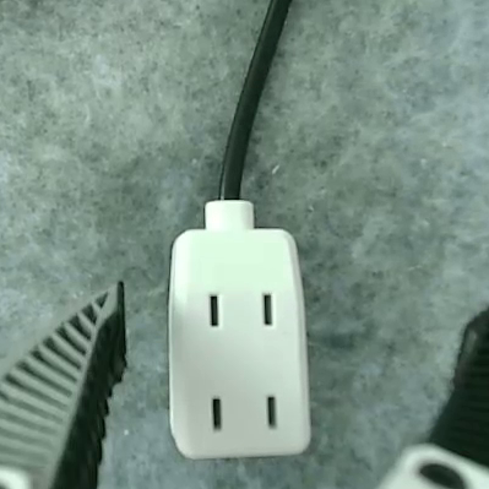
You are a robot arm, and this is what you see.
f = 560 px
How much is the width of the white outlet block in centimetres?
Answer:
The real width of the white outlet block is roughly 2.7 centimeters.
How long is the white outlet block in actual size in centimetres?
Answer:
The maximum extent of the white outlet block is roughly 5.0 centimeters.
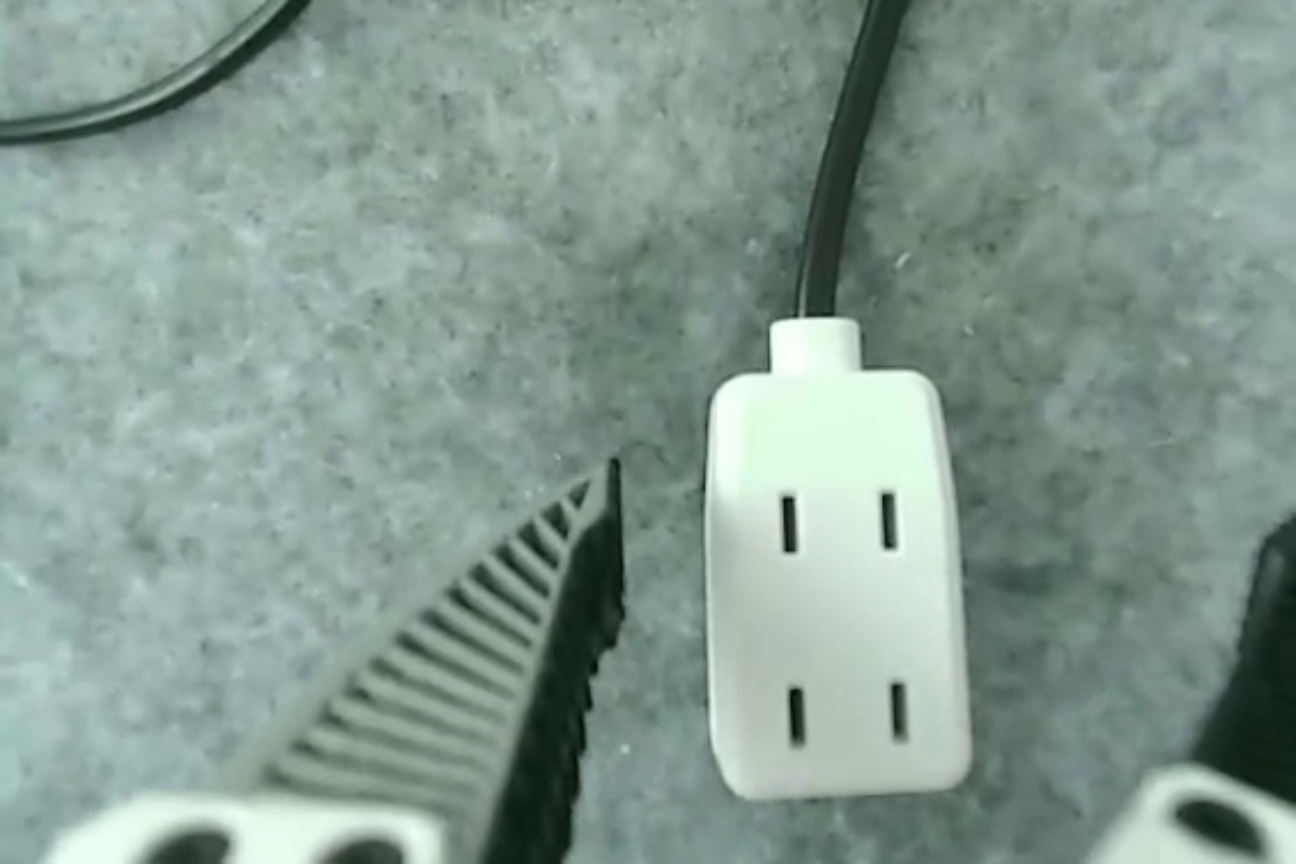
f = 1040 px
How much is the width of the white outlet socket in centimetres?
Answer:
The real width of the white outlet socket is roughly 2.7 centimeters.
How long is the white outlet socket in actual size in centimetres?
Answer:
The maximum extent of the white outlet socket is roughly 4.9 centimeters.
